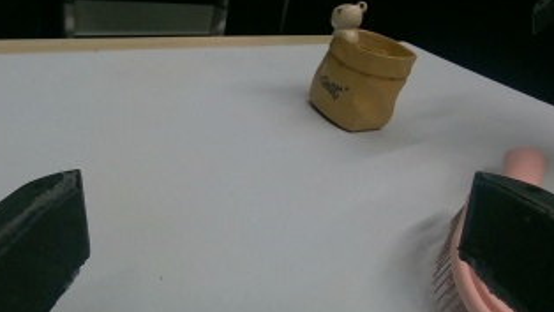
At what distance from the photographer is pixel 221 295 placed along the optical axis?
0.18 metres

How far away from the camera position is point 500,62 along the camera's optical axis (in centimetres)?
115.9

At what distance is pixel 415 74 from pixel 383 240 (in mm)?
411

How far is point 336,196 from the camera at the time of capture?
28.0 cm

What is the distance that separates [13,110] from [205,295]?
0.21 m

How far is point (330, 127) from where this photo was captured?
37.5cm

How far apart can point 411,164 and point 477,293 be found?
174 mm

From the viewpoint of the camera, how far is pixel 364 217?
26.9 cm

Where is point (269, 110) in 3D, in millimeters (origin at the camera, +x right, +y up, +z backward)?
(-9, 44, -374)

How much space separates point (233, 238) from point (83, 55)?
0.28 m

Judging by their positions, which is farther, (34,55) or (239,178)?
(34,55)

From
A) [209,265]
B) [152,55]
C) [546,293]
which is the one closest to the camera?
[546,293]

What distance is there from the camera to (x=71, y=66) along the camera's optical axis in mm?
349

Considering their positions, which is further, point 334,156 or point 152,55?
point 152,55

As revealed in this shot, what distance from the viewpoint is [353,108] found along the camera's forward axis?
0.36 meters

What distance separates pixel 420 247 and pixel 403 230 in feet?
0.05

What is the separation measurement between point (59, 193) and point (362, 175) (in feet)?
0.88

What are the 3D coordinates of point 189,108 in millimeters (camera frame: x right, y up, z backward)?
(-78, 42, -336)

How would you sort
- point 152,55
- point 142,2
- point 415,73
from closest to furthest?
1. point 152,55
2. point 415,73
3. point 142,2

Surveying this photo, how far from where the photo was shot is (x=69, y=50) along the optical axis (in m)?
0.39

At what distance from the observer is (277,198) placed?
261 millimetres

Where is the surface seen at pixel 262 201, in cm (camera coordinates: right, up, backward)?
(-1.0, -3.0, -25.4)

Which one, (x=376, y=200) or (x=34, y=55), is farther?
(x=34, y=55)
